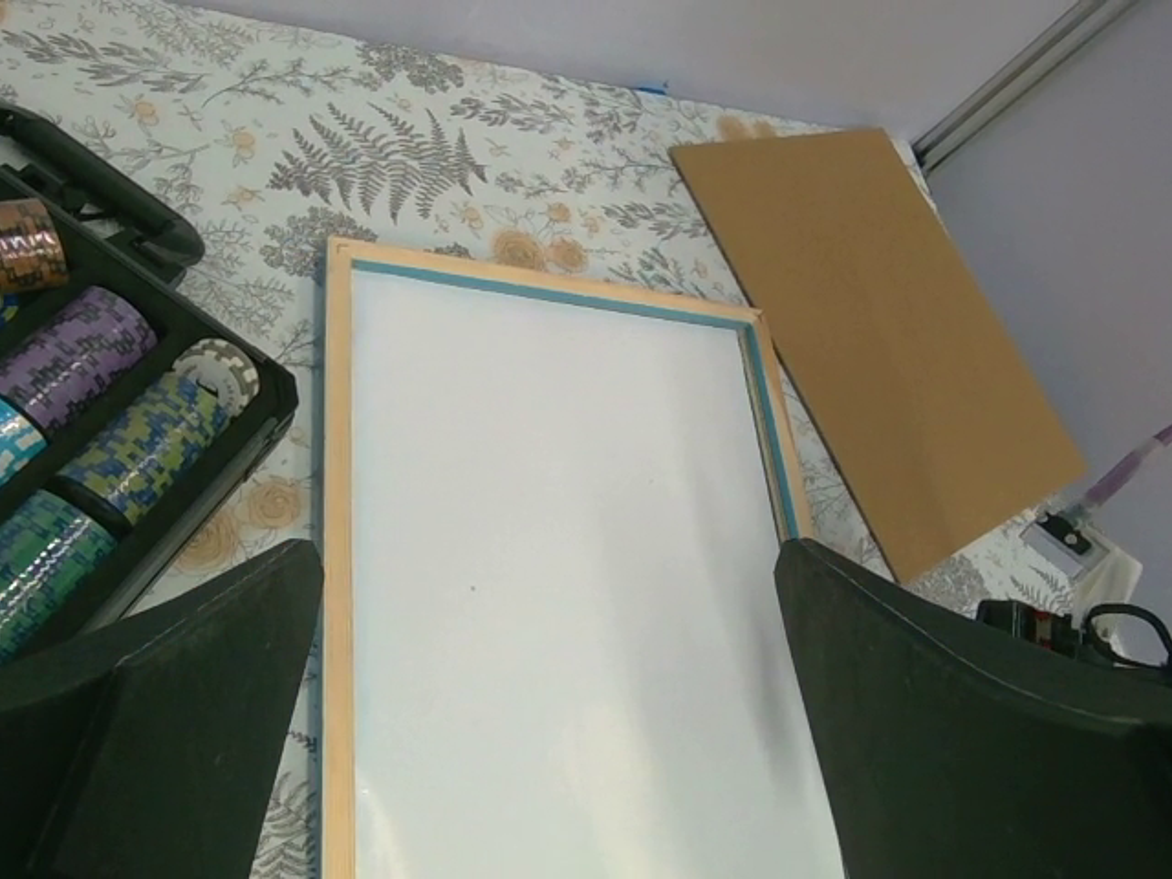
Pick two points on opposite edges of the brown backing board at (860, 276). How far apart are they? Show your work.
True size ~ 40.4 cm
Edges: (786, 137), (993, 527)
Size in the image = sqrt((993 - 786)**2 + (527 - 137)**2) = 442 px
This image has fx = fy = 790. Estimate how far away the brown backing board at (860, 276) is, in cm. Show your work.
Depth = focal length * true size / size in the image = 790 * 40.4 / 442 = 72.2 cm
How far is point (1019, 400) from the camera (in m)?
0.751
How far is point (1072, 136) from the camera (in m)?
0.761
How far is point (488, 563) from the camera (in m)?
0.465
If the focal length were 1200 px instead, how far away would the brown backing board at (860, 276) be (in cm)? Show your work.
Depth = focal length * true size / size in the image = 1200 * 40.4 / 442 = 109.7 cm
